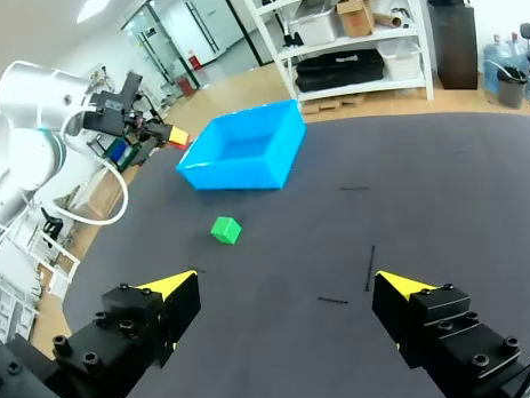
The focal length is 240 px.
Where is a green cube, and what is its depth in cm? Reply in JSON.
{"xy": [225, 230], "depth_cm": 34.9}
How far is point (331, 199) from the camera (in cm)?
35.1
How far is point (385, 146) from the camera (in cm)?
37.8
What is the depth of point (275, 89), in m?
2.493
